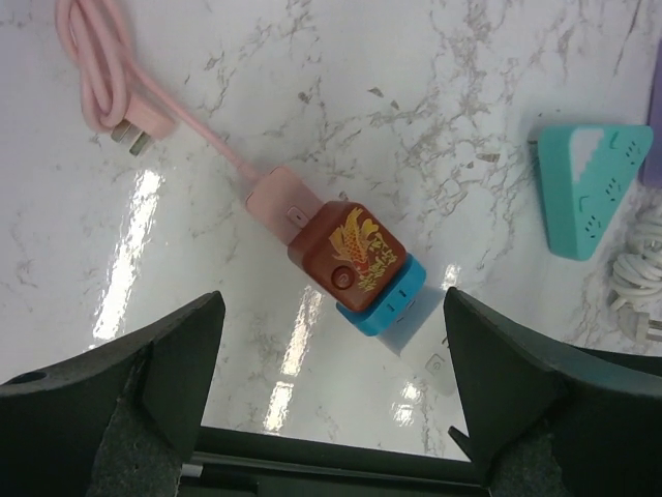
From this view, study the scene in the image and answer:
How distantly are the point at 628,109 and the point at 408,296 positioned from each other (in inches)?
13.75

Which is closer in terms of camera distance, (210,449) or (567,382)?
(567,382)

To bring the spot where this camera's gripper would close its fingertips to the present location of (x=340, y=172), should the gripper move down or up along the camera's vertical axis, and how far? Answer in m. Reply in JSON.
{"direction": "up", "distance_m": 0.083}

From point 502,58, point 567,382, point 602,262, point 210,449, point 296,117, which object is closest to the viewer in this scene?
point 567,382

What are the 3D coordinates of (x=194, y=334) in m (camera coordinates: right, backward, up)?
(-0.042, -0.119, -0.025)

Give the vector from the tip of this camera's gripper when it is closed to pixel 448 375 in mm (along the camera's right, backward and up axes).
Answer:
(82, -144, -72)

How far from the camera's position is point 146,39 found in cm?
28.2

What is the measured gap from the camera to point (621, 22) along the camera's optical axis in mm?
406

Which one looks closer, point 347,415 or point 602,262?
point 347,415

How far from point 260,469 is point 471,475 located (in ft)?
0.76

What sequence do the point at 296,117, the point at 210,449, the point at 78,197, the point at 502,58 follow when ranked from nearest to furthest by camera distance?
the point at 78,197 < the point at 296,117 < the point at 210,449 < the point at 502,58

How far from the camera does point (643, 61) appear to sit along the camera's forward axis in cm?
42.2

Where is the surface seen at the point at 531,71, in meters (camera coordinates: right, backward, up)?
(0.185, -0.382, 0.169)

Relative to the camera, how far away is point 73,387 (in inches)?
2.65

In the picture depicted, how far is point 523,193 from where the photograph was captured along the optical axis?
0.40 metres

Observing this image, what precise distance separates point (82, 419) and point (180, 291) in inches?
10.15

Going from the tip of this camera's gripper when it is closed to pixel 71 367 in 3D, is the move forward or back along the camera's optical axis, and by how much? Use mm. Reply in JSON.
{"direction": "back", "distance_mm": 67}

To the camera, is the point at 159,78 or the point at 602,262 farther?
the point at 602,262

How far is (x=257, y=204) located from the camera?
0.29 metres

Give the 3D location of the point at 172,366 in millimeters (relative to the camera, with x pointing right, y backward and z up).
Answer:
(-42, -103, -30)

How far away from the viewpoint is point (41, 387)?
67mm

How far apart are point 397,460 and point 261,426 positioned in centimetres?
14.7

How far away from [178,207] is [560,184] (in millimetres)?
330

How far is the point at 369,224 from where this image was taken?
0.26 meters

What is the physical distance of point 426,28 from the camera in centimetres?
34.4

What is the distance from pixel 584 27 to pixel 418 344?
1.172ft

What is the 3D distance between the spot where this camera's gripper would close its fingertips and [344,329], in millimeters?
217
